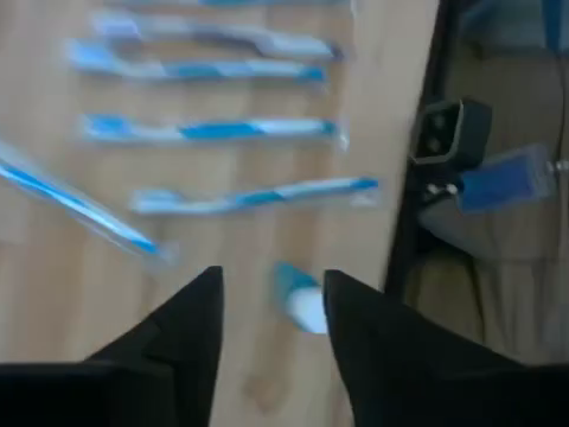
[request] can u tell if the toothbrushes at (211, 128) is left or right of gripper
A) right
B) left
[reply] B) left
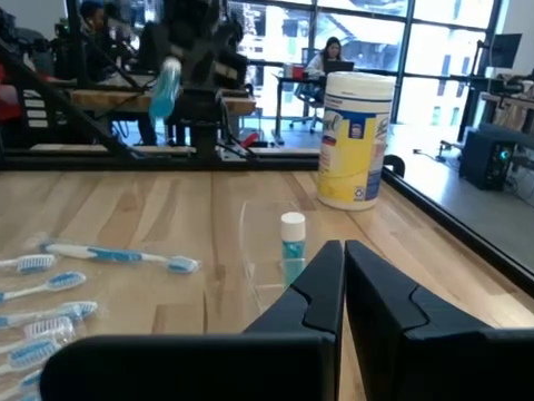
[request] can u tell if the holder at (288, 265) is left or right of gripper
A) right
B) left
[reply] B) left
